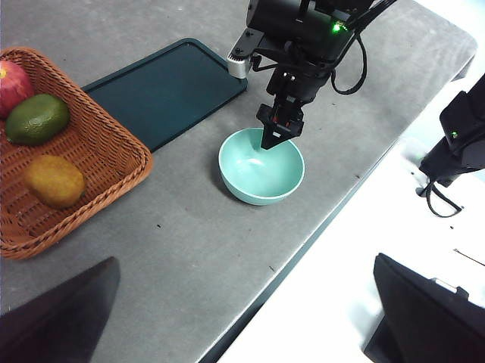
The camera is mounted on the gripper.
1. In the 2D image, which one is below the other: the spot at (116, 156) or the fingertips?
In the 2D image, the fingertips are below the spot at (116, 156).
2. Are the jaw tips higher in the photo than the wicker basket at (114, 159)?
No.
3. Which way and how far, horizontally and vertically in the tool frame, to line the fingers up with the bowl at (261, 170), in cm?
To center the bowl at (261, 170) on the tool axis, the gripper moves 1.9 cm to the right and 9.4 cm down.
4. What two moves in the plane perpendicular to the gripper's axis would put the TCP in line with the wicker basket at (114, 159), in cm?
It's 18.0 cm to the left and 6.2 cm down in the gripper's frame.
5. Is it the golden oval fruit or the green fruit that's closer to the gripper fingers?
That's the golden oval fruit.
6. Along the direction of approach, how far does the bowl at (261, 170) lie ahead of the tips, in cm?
38.6 cm forward.
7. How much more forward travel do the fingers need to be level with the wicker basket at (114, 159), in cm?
33.9 cm or so.
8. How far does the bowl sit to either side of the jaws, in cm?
My estimate is 1.9 cm to the right.
